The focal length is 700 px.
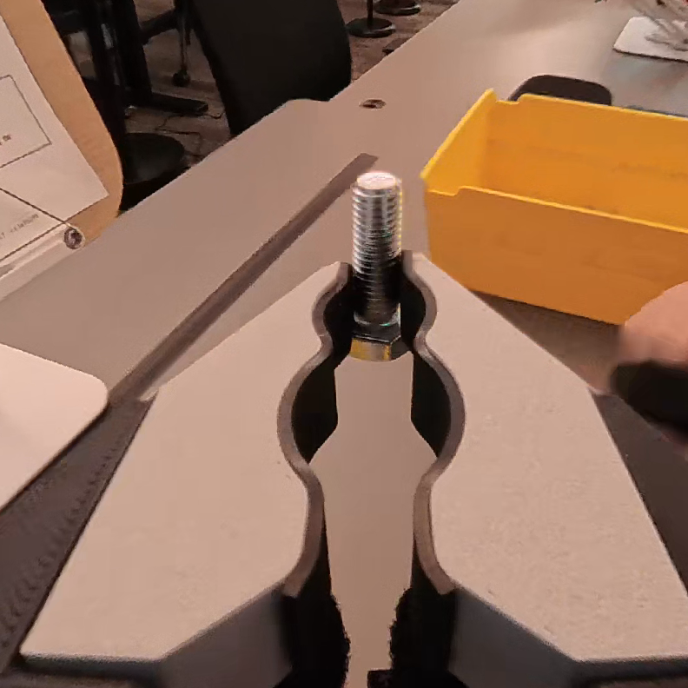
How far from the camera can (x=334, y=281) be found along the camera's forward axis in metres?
0.123

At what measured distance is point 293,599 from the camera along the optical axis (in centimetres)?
7.1

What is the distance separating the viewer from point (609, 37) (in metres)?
1.228

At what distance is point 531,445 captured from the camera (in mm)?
86

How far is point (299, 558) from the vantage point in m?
0.074
